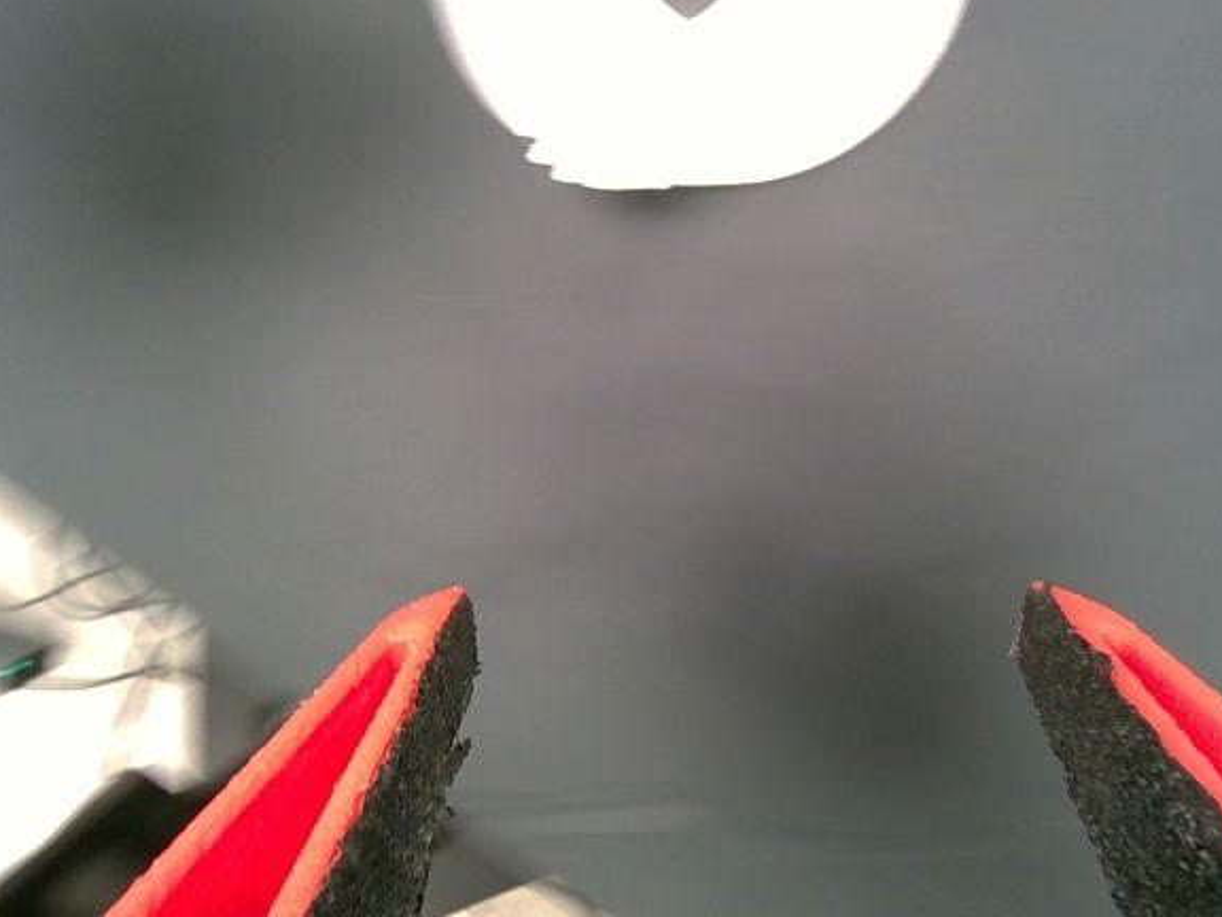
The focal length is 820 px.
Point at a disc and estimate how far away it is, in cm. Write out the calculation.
Pixel: (692, 26)
Endpoints: (446, 44), (949, 44)
Size in pixels = 949 − 446 = 503 px
Real size ≈ 14.6 cm
Distance from the camera = focal length × real size ÷ size in pixels = 820 × 14.6 ÷ 503 = 23.8 cm
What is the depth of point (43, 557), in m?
0.29
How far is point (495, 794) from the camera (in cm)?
28.1
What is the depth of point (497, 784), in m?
0.28
